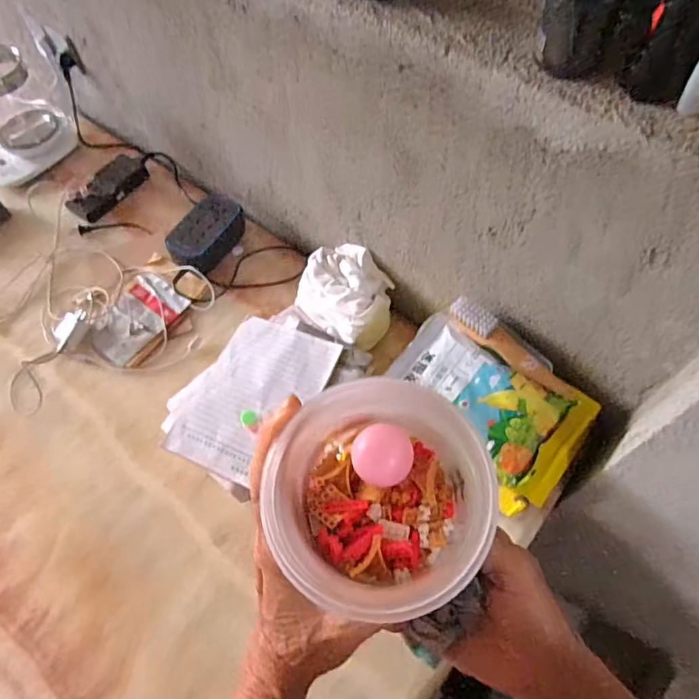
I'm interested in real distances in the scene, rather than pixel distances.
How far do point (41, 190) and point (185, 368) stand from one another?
56.5 cm

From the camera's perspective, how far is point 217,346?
918 millimetres

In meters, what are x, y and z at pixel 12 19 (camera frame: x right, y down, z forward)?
(-0.791, -0.775, 1.240)

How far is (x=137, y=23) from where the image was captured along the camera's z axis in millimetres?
885

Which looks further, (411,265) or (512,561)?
(411,265)

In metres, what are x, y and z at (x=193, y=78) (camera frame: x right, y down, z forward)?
(-0.263, -0.457, 0.889)

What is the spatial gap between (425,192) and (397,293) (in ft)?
0.791

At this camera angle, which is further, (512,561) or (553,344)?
(553,344)

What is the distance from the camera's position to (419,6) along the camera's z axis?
0.559 meters

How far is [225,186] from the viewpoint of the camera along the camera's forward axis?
107.6cm

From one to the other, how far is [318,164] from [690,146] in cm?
51.8

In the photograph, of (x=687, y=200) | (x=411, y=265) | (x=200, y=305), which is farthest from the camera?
(x=200, y=305)

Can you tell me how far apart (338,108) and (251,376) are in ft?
1.360

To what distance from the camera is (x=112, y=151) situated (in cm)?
118.2

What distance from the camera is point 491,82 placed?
0.523m

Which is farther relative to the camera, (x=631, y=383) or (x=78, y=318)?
(x=78, y=318)

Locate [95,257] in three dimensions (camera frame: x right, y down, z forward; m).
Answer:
(-0.493, -0.178, 1.024)

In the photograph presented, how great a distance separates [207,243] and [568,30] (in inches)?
26.86

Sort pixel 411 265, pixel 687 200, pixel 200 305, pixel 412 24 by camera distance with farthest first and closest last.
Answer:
pixel 200 305 > pixel 411 265 > pixel 412 24 > pixel 687 200

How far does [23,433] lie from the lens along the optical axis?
85.3cm

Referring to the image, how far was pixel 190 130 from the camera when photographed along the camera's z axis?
100.9 centimetres

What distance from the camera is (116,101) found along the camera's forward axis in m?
1.133

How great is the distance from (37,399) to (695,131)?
3.134 ft
